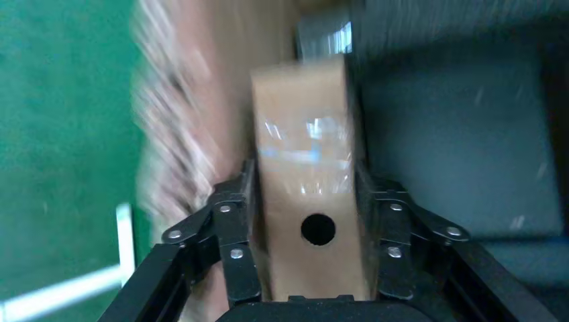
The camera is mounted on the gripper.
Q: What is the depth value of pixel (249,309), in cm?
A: Its depth is about 7.0 cm.
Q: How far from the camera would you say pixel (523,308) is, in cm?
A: Pixel (523,308) sits about 7.3 cm away.
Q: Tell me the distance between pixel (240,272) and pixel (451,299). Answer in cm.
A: About 7.2 cm apart.
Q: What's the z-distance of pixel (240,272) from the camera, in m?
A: The camera is 0.087 m from pixel (240,272).
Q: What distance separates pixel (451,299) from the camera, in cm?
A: Close to 9.8 cm.
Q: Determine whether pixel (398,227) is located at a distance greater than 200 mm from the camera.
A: No.
